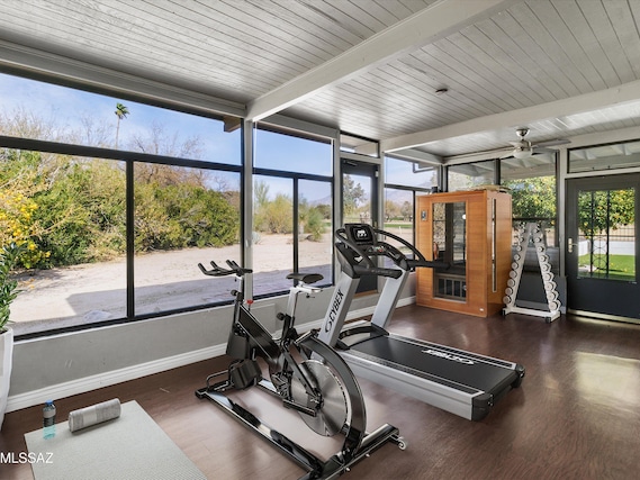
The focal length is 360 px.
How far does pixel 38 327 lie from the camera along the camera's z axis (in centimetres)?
312

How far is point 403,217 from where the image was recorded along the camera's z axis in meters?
6.91

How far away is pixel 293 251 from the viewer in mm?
5050

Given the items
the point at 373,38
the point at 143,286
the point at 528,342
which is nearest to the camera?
the point at 373,38

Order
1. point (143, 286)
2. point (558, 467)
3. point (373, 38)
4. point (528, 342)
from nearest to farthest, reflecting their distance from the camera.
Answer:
point (558, 467) < point (373, 38) < point (143, 286) < point (528, 342)

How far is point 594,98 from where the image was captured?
3.95 m

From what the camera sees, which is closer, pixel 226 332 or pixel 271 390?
pixel 271 390

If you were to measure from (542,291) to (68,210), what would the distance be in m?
6.60

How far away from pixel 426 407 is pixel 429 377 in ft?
0.80

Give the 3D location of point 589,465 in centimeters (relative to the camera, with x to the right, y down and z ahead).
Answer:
(161, 135, 221)

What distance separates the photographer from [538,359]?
4004 mm

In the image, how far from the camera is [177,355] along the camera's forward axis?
3783mm

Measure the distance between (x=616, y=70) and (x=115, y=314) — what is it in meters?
5.26

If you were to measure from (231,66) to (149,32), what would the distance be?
2.52ft

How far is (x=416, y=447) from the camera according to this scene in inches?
94.7

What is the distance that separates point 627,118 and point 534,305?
2.99m

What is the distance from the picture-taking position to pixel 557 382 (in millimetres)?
3388

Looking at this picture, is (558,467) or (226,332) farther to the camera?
(226,332)

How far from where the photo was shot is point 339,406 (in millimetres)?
2211

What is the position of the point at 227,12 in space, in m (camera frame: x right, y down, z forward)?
(-0.63, -1.55, 2.48)

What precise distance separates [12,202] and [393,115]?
4.16 m

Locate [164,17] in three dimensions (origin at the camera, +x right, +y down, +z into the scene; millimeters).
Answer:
(-1085, -1555, 2529)

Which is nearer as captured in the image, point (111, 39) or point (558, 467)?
point (558, 467)
